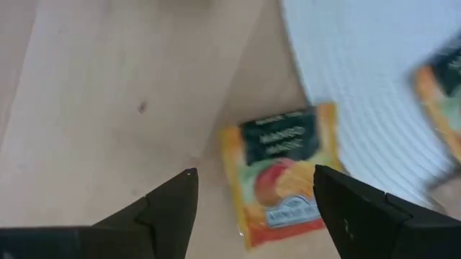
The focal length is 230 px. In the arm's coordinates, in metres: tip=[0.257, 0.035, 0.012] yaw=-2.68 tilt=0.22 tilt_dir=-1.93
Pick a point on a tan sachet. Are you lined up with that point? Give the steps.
Tan sachet: at (282, 172)
Spot straight below the gripper: (248, 164)
Offset right in the image ≈ 0.019 m
Offset up in the image ≈ -0.005 m
Image right, in the arm's axes = (cos(yaw), sin(yaw)) = (cos(-2.68), sin(-2.68)) = (-0.895, -0.445)
Image up, in the arm's axes = (-sin(yaw), cos(yaw)) = (0.445, -0.895)
Move = offset right × image right + offset up × image up = 0.019 × (-0.895, -0.445) + (-0.005) × (0.445, -0.895) = (-0.019, -0.004) m
Goal = tip + move = (0.257, 0.035) + (-0.019, -0.004) = (0.238, 0.031) m
Distance to move = √((-0.019)² + (-0.004)²) = 0.019 m
Lined up (within 0.02 m)? 0.019 < 0.02, so yes
